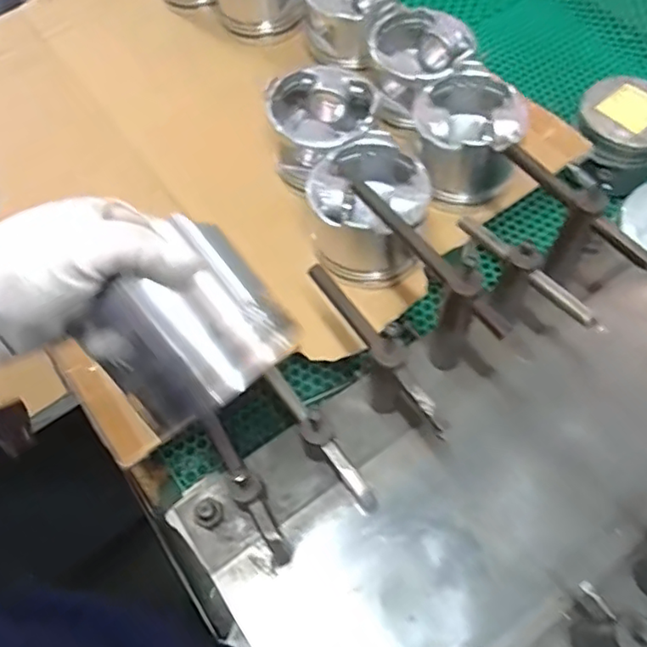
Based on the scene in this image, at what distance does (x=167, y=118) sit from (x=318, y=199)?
14.34 inches

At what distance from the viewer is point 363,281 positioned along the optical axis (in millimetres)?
526

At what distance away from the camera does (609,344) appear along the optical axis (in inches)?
18.16

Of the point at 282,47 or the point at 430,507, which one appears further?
the point at 282,47

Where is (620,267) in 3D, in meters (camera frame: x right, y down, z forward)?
(0.256, -0.049, 0.499)

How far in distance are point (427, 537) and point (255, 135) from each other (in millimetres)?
494

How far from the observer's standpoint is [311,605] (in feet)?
1.22

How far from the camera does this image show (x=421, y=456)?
1.364 ft

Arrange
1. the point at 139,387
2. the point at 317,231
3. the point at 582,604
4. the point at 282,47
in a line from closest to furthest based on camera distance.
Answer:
the point at 139,387
the point at 582,604
the point at 317,231
the point at 282,47

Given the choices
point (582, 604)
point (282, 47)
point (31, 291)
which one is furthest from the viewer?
point (282, 47)

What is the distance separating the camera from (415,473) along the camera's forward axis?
0.41m

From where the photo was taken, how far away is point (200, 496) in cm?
41.5

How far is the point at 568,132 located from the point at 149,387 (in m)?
0.51

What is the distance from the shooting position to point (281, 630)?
14.48 inches

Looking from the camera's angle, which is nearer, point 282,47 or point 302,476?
point 302,476

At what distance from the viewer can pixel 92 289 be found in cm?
27.1

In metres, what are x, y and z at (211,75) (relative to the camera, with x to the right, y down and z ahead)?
(-0.141, -0.314, 0.733)

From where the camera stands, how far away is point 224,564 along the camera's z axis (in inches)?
15.39

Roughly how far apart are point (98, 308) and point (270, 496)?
0.644 ft

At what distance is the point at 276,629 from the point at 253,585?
0.03 metres

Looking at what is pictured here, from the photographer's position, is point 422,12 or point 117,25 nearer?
point 422,12

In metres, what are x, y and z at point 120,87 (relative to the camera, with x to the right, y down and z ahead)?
(-0.267, -0.312, 0.764)

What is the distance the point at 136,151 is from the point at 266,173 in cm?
20.0
